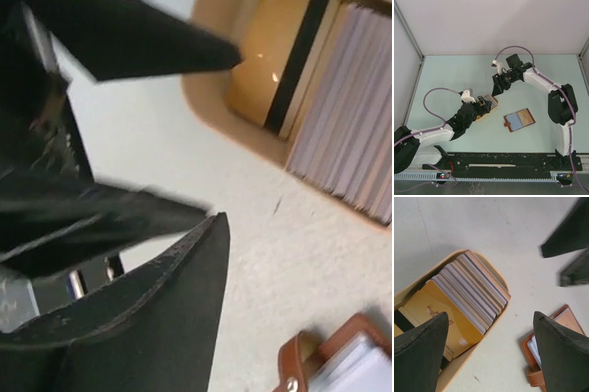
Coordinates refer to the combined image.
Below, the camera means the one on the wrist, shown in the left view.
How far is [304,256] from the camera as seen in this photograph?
0.306 metres

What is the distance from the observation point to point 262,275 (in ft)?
1.085

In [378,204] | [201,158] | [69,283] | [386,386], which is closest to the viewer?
[378,204]

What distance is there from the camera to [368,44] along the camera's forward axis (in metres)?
0.209

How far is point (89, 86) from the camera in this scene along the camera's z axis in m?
0.443

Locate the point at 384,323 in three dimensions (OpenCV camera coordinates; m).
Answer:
(0.106, 0.074, 0.270)

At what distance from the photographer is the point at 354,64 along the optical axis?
215mm

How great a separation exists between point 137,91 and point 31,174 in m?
0.238

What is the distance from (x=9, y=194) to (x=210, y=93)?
169 mm

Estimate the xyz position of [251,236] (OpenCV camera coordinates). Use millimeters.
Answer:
(37, 27, 335)

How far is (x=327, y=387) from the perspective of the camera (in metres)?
0.291

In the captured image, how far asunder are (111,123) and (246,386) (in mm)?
230

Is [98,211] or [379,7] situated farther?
[379,7]

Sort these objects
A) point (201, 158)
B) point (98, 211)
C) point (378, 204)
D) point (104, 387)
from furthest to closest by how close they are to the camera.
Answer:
point (201, 158), point (378, 204), point (98, 211), point (104, 387)

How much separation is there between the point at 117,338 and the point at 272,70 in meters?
0.246

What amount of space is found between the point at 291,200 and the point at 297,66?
0.273 feet

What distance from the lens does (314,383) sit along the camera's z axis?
0.974 ft

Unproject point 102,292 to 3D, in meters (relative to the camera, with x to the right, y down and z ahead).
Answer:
(-0.016, 0.017, 0.097)

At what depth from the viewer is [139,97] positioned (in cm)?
39.9

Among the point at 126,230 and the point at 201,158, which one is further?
the point at 201,158

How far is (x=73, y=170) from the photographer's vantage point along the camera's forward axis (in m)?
0.465

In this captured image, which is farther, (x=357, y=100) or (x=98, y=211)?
(x=357, y=100)

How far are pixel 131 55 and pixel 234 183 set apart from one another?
133mm
